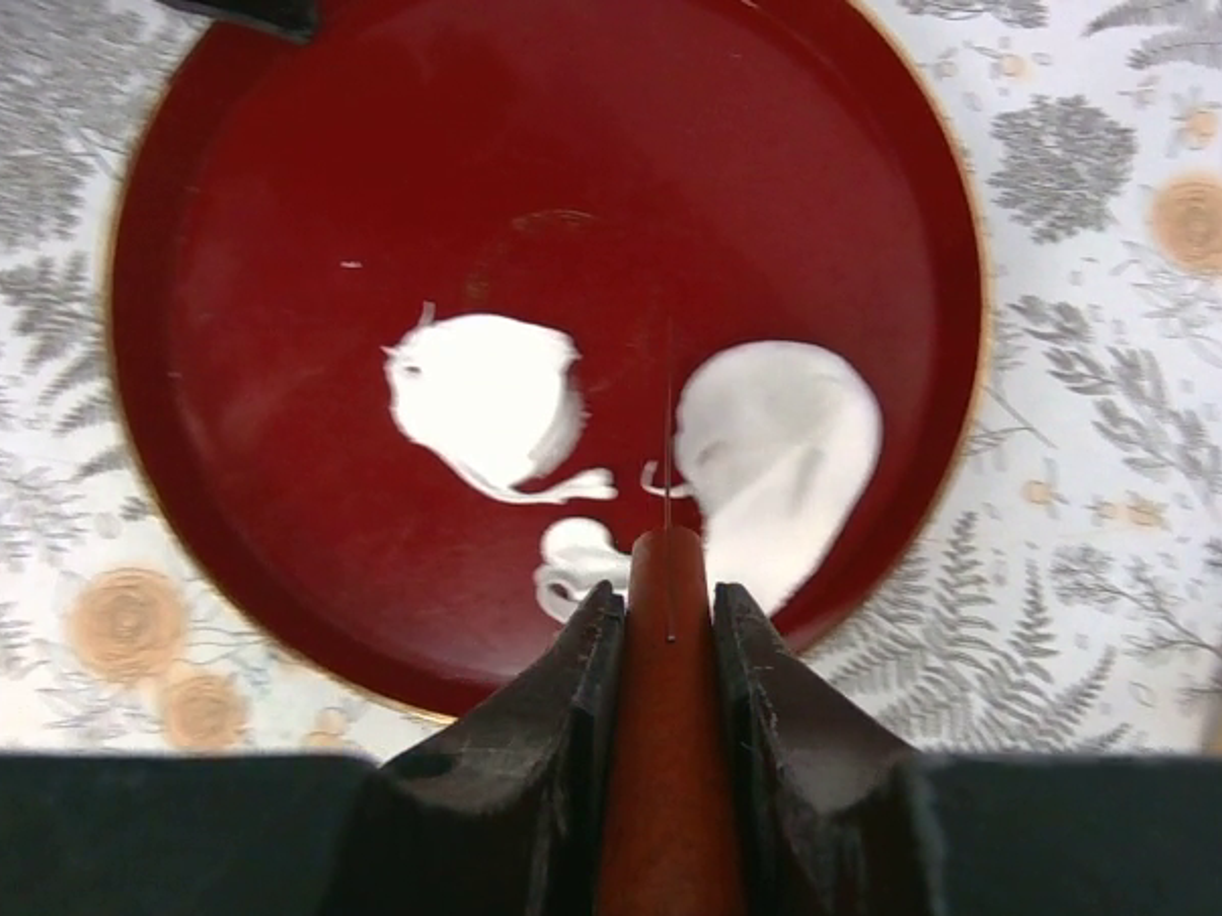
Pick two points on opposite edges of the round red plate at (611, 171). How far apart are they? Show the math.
Physical size ~ 30.0 cm
Edges: (114, 356), (979, 356)
Size in the image = 979 - 114 = 865 px
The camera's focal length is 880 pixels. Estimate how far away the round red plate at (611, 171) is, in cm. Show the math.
Distance from the camera = focal length * physical size / size in the image = 880 * 30.0 / 865 = 30.5 cm
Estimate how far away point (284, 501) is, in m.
0.308
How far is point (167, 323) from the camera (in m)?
0.310
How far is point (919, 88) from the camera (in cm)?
31.7
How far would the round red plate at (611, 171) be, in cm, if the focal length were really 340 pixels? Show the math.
Distance from the camera = focal length * physical size / size in the image = 340 * 30.0 / 865 = 11.8 cm
